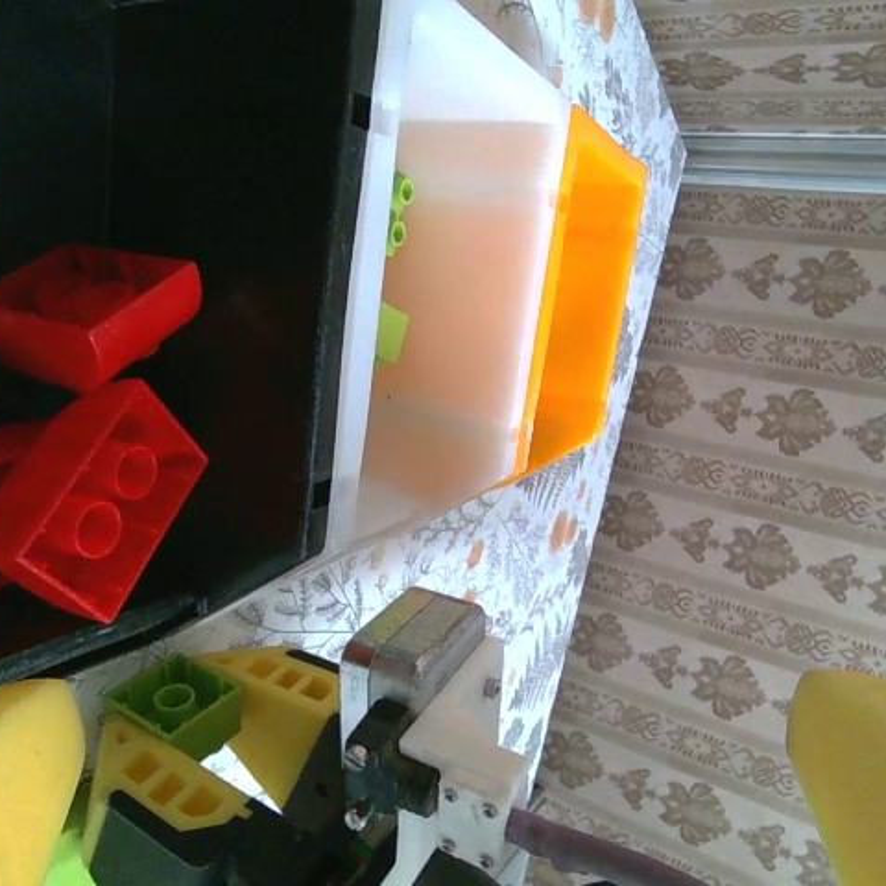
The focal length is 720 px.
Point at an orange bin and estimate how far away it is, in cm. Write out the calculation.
Pixel: (602, 185)
Edge pixels: (557, 458), (610, 138)
Apparent span = √((610 − 557)² + (458 − 138)²) = 324 px
True span ≈ 16.4 cm
Distance from the camera = focal length × true span / apparent span = 720 × 16.4 / 324 = 36.4 cm
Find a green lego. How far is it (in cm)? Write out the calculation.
Pixel: (179, 700)
Edge pixels: (137, 677), (236, 734)
Apparent span = √((236 − 137)² + (734 − 677)²) = 114 px
True span ≈ 3.9 cm
Distance from the camera = focal length × true span / apparent span = 720 × 3.9 / 114 = 24.6 cm
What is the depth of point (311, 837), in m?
0.193
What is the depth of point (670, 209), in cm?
72.9
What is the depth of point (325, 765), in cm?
22.0
